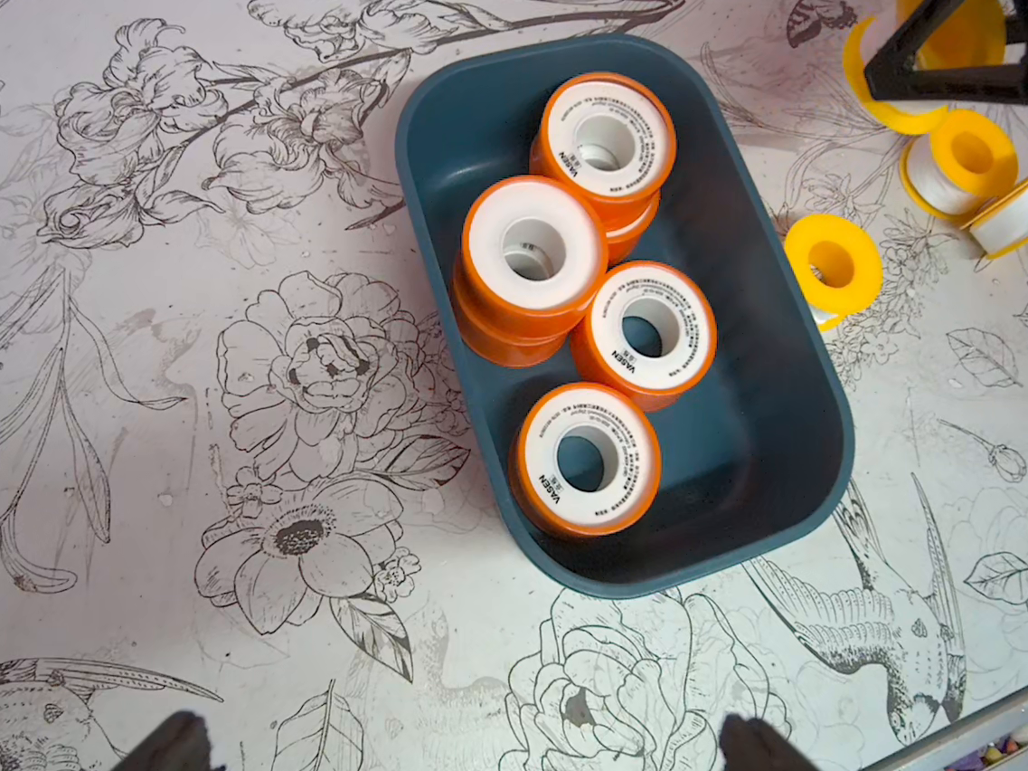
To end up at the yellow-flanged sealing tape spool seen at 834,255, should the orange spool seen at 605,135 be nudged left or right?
Right
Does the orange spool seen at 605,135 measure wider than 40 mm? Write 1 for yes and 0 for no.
1
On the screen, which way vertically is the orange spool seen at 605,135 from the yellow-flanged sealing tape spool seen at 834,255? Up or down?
Up
